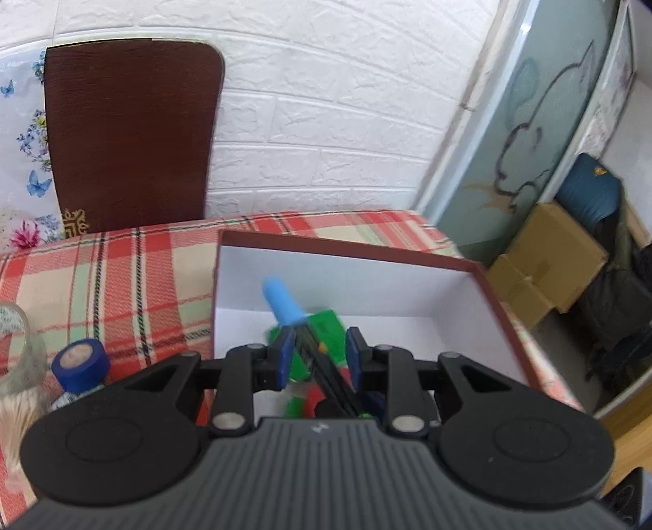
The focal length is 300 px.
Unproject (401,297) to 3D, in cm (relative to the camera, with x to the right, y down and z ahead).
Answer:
(9.4, 3.9, 33.2)

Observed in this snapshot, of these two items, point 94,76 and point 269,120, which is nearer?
point 94,76

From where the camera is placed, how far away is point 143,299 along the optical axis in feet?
0.894

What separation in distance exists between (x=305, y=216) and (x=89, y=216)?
315 mm

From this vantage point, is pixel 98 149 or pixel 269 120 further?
pixel 269 120

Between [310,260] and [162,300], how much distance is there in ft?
0.515

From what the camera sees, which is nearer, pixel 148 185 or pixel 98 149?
pixel 98 149

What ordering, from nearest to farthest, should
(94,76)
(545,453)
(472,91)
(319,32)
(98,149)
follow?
1. (545,453)
2. (94,76)
3. (98,149)
4. (319,32)
5. (472,91)

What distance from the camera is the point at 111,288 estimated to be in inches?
10.47

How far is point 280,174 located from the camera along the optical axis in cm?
45.0

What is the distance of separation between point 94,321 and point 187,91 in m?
0.260

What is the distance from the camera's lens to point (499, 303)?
0.279 meters

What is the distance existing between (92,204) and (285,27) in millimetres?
318

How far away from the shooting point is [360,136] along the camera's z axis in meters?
0.471

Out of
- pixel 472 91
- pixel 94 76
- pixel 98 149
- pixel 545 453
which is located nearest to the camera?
pixel 545 453

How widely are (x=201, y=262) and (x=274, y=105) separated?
0.224 m

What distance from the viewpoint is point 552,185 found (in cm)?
103.6

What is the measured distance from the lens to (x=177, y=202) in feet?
1.184

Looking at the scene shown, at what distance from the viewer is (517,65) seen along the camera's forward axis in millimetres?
470

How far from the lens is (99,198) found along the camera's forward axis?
0.965ft

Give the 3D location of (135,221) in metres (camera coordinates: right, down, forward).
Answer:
(-0.236, -0.054, 0.342)

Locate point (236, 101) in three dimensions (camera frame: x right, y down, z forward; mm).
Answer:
(-101, -202, 333)

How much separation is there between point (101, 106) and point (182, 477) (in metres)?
0.343
